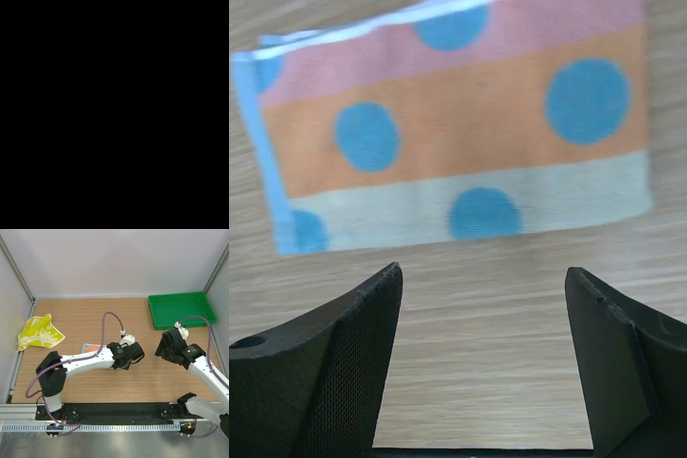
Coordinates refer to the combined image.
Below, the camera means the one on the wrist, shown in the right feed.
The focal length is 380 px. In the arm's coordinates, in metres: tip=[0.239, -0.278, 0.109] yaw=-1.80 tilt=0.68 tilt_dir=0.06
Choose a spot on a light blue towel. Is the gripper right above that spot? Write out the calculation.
Light blue towel: pixel (457, 125)
Spot straight below the gripper: (522, 225)
Offset right in the picture ≈ -0.042 m
Offset up in the picture ≈ 0.063 m
Picture right, in the arm's axes = (cos(yaw), sin(yaw)) = (cos(-1.80), sin(-1.80)) = (-0.227, -0.974)
Picture up, in the arm's axes = (-sin(yaw), cos(yaw)) = (0.974, -0.227)
Move = offset right × picture right + offset up × picture up = -0.042 × (-0.227, -0.974) + 0.063 × (0.974, -0.227) = (0.071, 0.027) m
New position = tip + move = (0.239, -0.278) + (0.071, 0.027) = (0.310, -0.251) m
Length of the move = √(0.071² + 0.027²) = 0.076 m
Lined up (within 0.02 m)? 0.076 ≥ 0.02, so no
